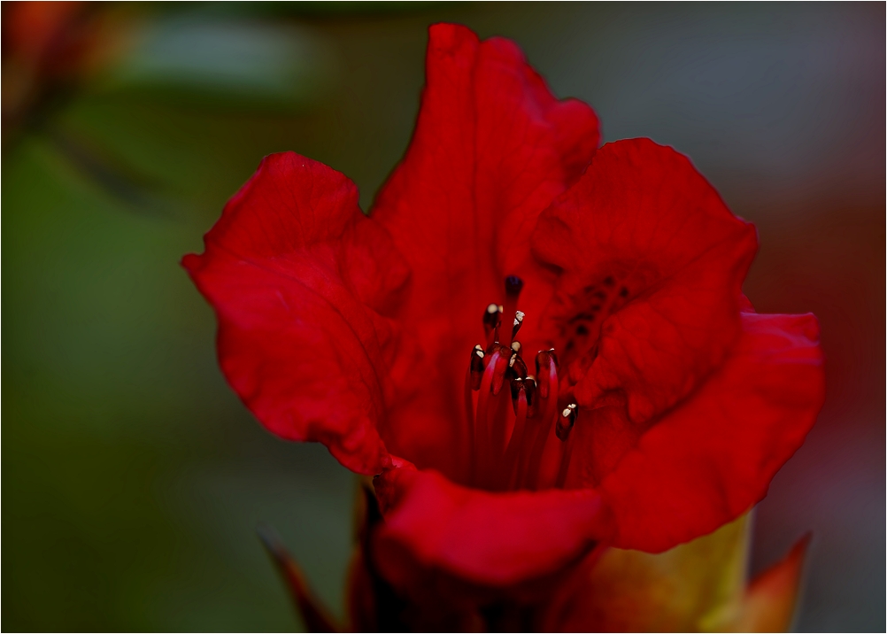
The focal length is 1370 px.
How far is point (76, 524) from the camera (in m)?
0.172
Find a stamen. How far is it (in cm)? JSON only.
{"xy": [543, 420], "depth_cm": 11.9}
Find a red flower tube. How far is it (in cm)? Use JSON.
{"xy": [512, 335], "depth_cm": 12.3}
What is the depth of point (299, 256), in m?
0.111
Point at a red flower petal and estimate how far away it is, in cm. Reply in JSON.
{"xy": [471, 215], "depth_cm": 12.4}
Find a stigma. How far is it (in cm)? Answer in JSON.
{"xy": [528, 413], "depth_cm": 11.9}
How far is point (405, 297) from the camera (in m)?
0.123
